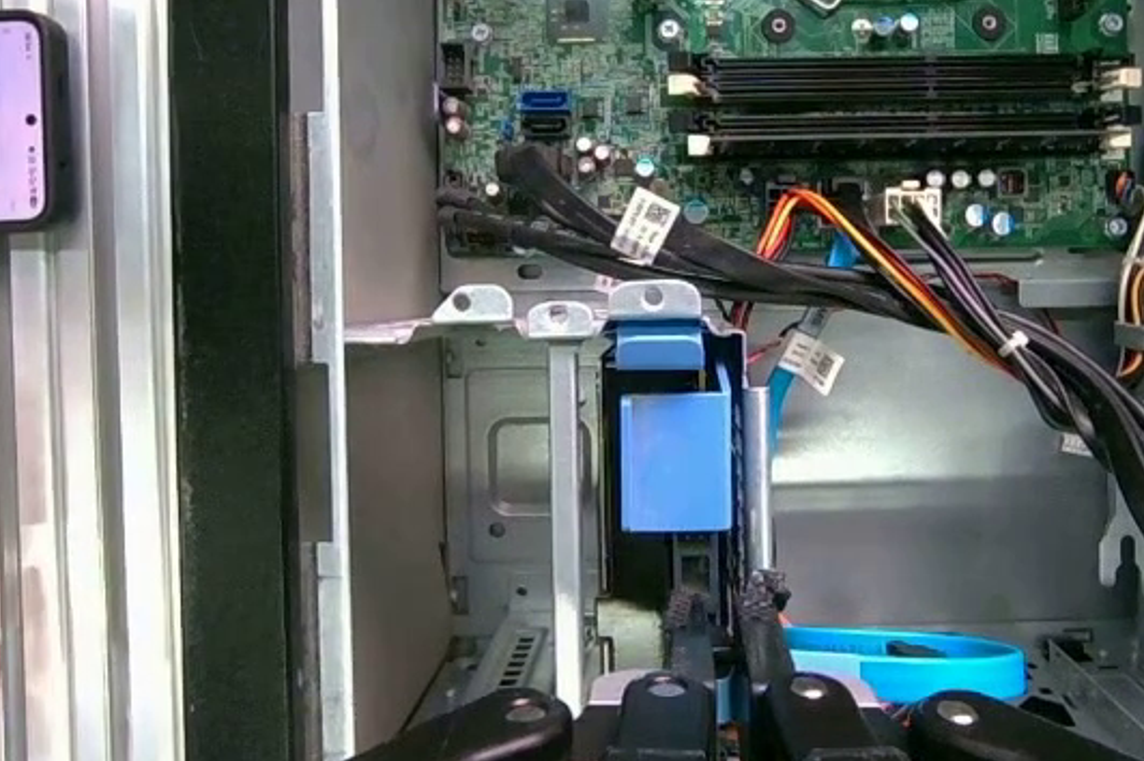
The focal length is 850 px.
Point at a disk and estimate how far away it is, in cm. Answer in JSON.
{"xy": [676, 452], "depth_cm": 16.1}
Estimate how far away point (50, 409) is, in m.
0.32
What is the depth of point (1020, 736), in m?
0.10
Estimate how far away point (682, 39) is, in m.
0.30
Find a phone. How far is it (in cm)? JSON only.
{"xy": [18, 125], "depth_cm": 30.3}
